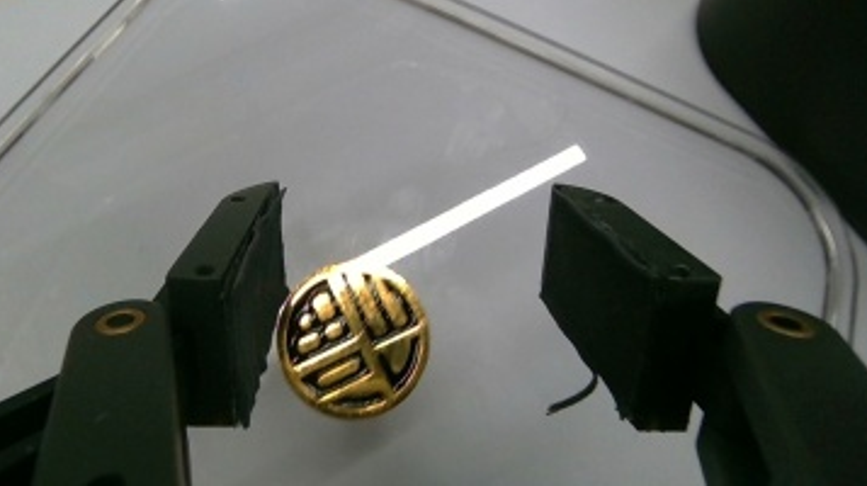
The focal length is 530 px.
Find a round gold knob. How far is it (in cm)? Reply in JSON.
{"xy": [353, 334], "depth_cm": 11.3}
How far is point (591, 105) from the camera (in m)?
0.182
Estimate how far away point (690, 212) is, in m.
0.168
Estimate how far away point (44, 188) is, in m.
0.159
